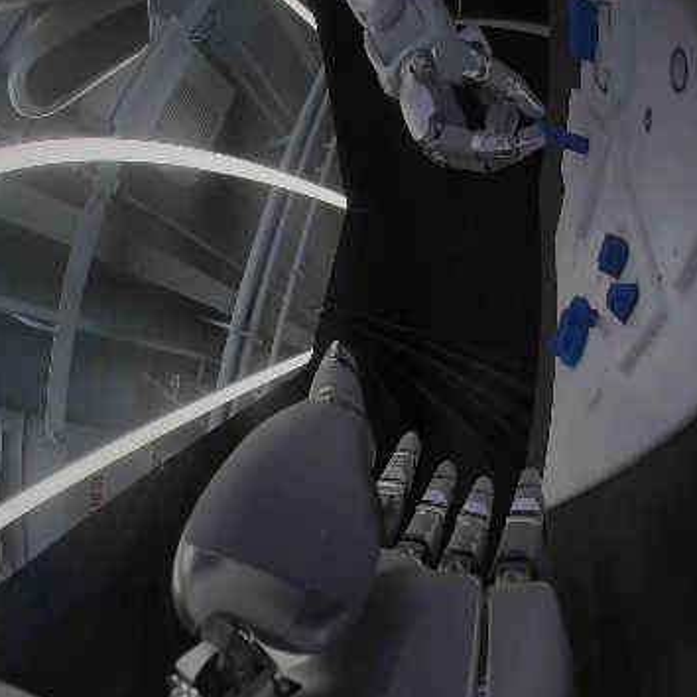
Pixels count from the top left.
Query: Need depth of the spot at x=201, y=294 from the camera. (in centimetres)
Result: 215.7 cm
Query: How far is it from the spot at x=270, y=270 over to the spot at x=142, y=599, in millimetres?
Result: 2083 mm
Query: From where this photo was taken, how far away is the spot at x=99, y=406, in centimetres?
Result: 158.0 cm
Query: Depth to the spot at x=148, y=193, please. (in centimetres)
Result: 159.8 cm
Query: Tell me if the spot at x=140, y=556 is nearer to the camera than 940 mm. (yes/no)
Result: yes
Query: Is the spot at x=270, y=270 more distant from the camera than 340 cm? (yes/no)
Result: no
